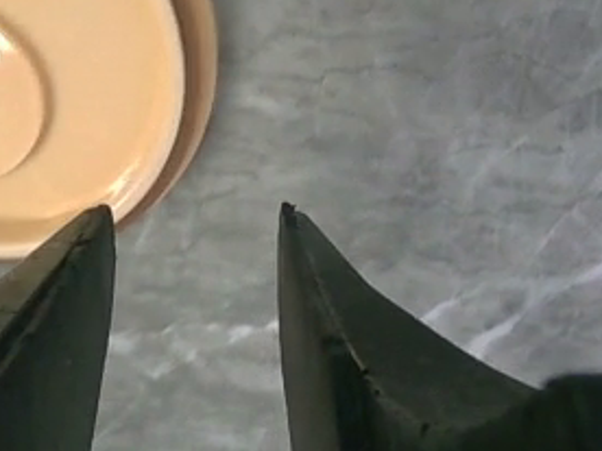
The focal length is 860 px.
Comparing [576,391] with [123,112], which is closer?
[576,391]

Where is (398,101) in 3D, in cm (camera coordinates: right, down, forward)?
(2.3, -3.0, 20.5)

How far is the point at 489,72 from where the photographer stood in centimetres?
20.0

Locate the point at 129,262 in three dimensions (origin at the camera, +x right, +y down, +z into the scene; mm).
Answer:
(-47, 10, 233)

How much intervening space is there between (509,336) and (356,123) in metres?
0.07

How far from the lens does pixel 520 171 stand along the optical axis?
21.2cm

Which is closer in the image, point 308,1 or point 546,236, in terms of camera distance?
point 308,1

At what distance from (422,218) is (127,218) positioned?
0.242ft

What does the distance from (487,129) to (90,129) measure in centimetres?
9.5

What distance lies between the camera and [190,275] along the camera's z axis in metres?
0.23

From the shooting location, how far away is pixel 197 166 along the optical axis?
21.7cm

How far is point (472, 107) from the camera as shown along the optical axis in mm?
205

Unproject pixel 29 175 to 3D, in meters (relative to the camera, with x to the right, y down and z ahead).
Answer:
(-0.068, -0.012, 0.209)

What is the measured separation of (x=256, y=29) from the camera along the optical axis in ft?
0.65

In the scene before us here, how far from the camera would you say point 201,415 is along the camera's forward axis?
0.26m

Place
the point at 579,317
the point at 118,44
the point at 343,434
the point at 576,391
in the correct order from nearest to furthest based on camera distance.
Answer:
the point at 576,391, the point at 343,434, the point at 118,44, the point at 579,317

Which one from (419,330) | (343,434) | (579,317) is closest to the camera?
(343,434)

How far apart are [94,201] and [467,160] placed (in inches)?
3.63

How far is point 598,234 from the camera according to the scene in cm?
22.0

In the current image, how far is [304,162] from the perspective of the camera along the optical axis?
0.21m

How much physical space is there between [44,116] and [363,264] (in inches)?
3.53

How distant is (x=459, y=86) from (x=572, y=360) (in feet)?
0.28

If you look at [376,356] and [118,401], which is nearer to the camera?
[376,356]
